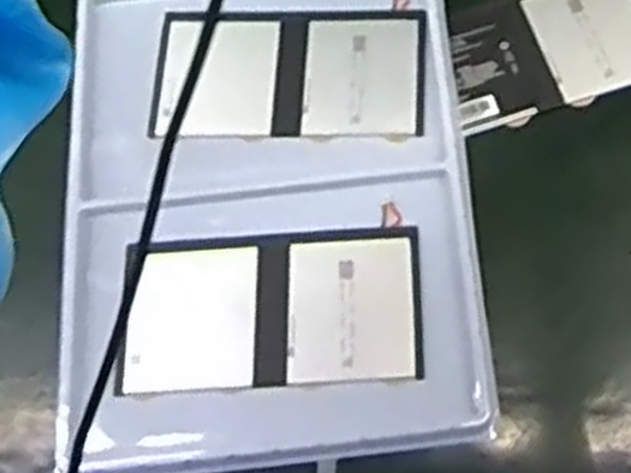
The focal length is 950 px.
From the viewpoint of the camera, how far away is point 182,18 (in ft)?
2.122

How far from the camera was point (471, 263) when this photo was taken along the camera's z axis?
558 mm

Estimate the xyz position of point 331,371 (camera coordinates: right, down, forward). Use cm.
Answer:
(0.9, 7.7, 54.7)

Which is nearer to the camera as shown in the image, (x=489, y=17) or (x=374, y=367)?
(x=374, y=367)

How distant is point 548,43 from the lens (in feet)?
1.991

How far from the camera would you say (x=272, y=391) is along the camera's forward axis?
0.547m

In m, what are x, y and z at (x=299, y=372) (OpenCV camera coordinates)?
(-0.008, 0.077, 0.548)

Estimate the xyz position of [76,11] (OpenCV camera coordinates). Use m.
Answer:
(-0.158, -0.150, 0.653)

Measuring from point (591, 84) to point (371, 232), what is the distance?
0.567ft

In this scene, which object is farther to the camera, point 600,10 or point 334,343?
point 600,10

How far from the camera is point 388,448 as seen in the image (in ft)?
1.721

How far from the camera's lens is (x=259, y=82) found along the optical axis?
616 millimetres

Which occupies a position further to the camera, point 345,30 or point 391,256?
point 345,30

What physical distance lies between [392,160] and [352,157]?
0.99 inches

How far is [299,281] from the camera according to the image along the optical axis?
567 millimetres

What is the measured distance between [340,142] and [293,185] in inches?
1.62

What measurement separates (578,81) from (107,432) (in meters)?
0.354

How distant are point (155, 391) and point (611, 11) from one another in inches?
14.80

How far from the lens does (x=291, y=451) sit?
530 mm

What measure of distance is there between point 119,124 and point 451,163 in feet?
0.697

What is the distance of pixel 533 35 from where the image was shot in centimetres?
61.1
